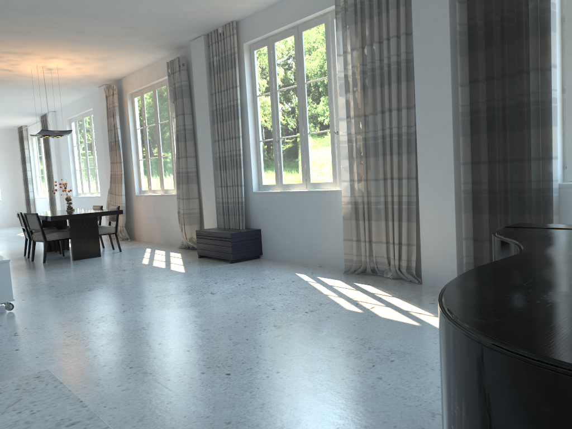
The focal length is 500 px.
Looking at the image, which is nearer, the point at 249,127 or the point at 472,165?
the point at 472,165

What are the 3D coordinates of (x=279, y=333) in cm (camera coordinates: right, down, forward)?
(-5, 80, 351)

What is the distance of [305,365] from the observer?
9.45 feet

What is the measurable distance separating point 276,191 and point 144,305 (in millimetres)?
2522

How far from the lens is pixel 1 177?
16219 millimetres

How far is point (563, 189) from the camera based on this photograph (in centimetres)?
379

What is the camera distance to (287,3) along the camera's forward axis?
5925mm

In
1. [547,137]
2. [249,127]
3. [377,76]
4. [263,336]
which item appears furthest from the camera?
[249,127]

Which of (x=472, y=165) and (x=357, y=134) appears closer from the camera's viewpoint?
(x=472, y=165)

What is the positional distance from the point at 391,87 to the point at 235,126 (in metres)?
2.68

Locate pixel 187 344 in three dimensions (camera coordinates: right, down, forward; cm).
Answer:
(-67, 85, 337)

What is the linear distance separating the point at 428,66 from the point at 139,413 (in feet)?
12.0

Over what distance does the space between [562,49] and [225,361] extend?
3.39m

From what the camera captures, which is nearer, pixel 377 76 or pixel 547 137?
pixel 547 137

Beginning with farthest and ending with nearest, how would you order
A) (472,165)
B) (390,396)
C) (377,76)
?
(377,76) > (472,165) > (390,396)

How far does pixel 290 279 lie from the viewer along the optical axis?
5.32m

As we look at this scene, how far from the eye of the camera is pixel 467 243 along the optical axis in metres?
4.39

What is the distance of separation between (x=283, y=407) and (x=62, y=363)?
1608mm

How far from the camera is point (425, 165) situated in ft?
15.0

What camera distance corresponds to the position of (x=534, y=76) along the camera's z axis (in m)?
3.74

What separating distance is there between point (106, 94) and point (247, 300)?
7270mm

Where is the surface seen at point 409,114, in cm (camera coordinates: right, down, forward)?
(117, -102, 472)

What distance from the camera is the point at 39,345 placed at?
11.7ft
